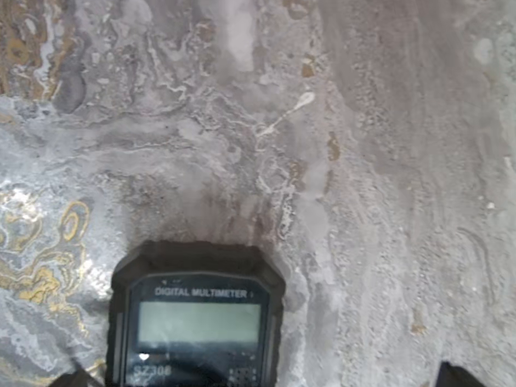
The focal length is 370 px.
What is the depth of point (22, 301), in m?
0.15
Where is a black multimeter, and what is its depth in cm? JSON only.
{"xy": [196, 301], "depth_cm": 13.6}
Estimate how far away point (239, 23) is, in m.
0.15
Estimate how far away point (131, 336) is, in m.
0.13
